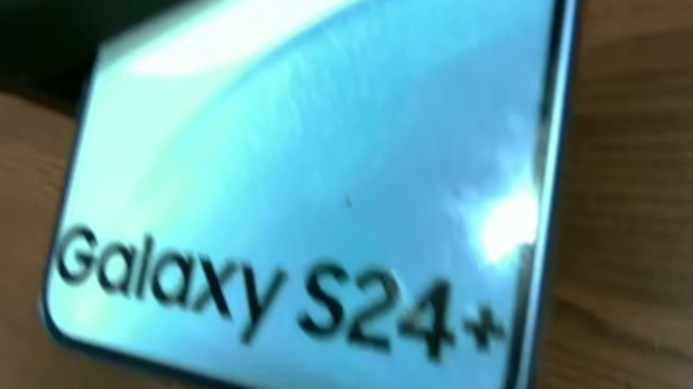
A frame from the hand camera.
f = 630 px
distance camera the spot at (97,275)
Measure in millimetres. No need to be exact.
90 mm
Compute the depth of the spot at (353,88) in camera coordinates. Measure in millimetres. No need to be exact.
79 mm
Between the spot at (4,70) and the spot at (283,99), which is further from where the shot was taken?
the spot at (4,70)
